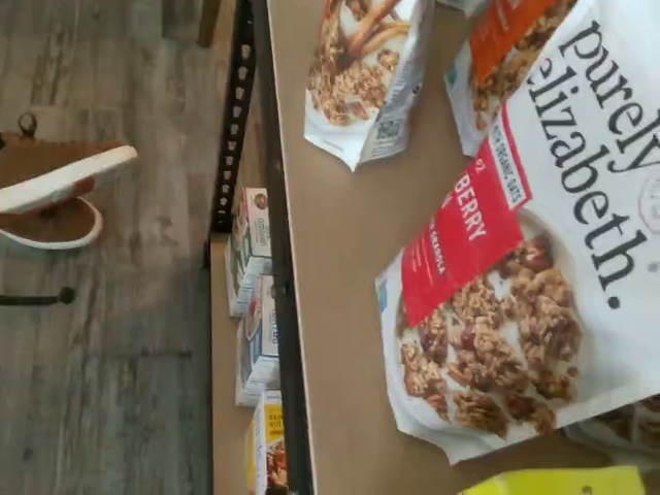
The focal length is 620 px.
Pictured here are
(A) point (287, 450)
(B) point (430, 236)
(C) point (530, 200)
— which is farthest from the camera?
(A) point (287, 450)

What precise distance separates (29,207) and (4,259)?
0.150 metres

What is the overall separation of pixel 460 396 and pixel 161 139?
1.190 metres

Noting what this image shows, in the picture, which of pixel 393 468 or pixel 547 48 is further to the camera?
pixel 393 468

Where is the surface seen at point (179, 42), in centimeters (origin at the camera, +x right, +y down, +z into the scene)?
(-39.0, -53.0, 153.6)

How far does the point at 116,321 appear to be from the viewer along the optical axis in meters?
1.102

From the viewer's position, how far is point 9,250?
3.709 feet

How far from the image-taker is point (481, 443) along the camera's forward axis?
31.0cm

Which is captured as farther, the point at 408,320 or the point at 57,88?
the point at 57,88

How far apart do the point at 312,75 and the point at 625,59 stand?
0.214 m

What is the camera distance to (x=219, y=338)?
1052 mm

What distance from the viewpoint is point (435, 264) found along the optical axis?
30.9 cm

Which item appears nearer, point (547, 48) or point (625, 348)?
point (625, 348)

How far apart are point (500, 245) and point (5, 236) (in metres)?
1.101

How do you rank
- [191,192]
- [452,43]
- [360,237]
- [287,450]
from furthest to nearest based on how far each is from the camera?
[191,192], [452,43], [360,237], [287,450]

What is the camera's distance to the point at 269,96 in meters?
0.483

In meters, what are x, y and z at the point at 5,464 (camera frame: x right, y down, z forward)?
(-0.502, 0.310, 0.940)

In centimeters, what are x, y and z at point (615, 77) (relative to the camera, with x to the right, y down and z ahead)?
(11.2, -7.3, 25.4)

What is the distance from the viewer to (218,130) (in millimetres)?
1404

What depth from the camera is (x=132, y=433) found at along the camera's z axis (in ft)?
3.301

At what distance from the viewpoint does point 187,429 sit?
3.378ft

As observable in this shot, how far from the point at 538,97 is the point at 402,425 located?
0.584 feet

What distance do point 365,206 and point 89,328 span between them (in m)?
0.820
